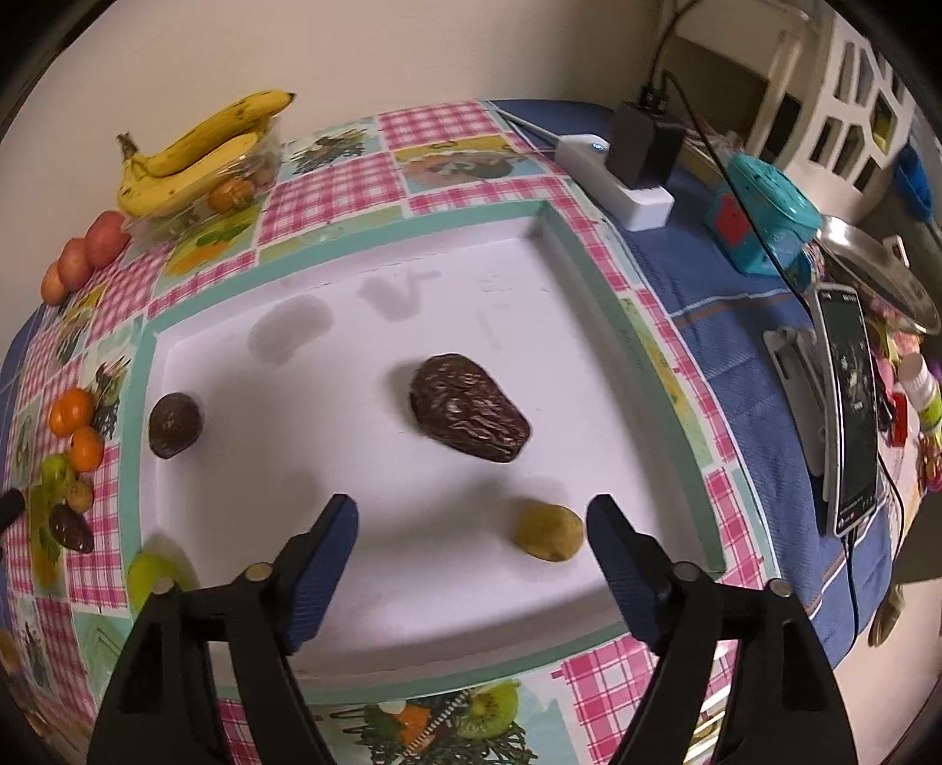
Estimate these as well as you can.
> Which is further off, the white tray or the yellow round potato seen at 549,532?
the white tray
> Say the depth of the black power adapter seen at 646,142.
17.7 centimeters
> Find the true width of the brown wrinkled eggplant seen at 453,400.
3.4 centimeters
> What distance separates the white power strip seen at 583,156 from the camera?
23.8 centimeters
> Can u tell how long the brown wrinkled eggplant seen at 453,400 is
5.5 centimeters
